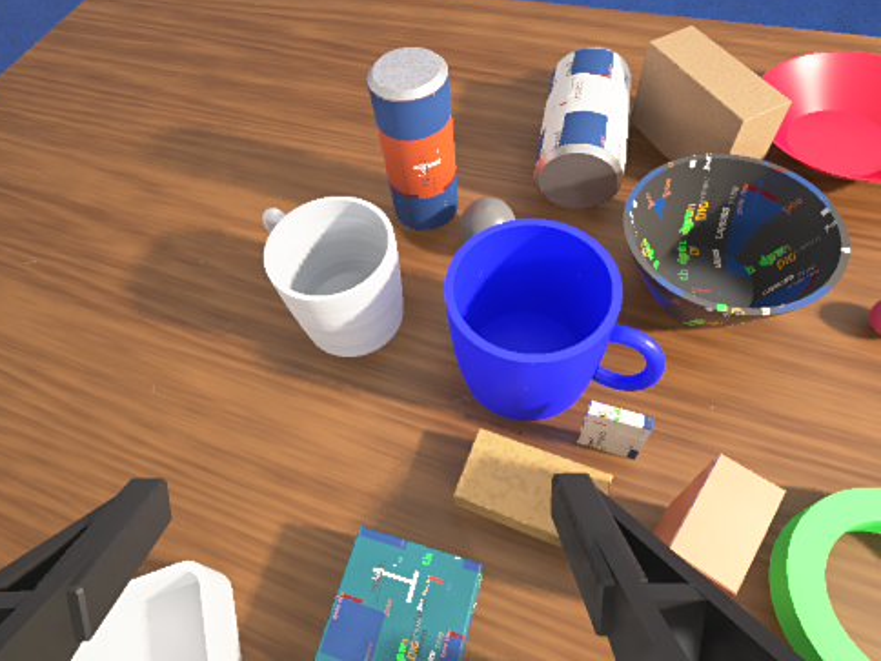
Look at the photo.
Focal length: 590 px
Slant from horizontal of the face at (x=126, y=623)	0°
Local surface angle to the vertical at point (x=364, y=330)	4°
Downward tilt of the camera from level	59°
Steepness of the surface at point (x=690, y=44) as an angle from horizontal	0°
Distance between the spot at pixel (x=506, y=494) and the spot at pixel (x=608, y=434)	6.9 cm
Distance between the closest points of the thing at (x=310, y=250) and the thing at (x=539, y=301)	4.1 cm
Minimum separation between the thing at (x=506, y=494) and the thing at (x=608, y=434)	2.0 cm
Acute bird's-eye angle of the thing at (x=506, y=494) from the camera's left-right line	22°
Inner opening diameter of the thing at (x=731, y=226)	12.0 cm
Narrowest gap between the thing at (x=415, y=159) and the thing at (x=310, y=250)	4.4 cm
